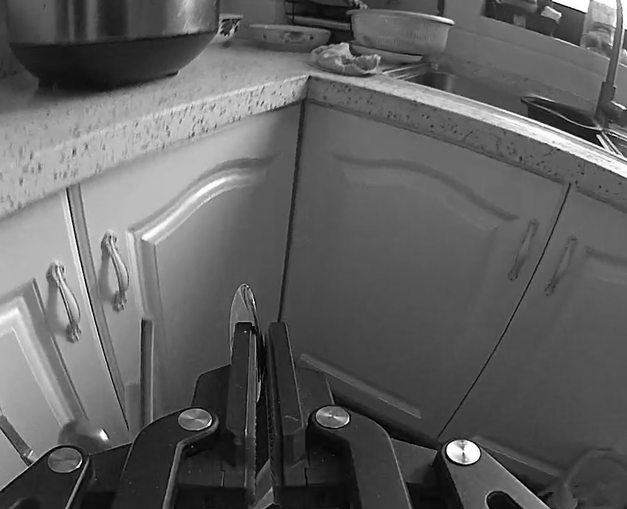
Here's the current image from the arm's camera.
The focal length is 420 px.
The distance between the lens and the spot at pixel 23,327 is 13.6 in.
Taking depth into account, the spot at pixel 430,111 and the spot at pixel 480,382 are 20.6 in apart.
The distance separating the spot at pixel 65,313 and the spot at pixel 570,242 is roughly 27.2 in.
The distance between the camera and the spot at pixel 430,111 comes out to 22.1 in.
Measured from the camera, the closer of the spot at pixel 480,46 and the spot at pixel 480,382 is the spot at pixel 480,382.
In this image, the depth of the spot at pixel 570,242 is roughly 22.0 in.
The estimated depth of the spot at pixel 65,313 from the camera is 15.3 in.
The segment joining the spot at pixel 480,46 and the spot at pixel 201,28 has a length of 32.6 in.
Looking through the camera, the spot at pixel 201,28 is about 17.5 in away.
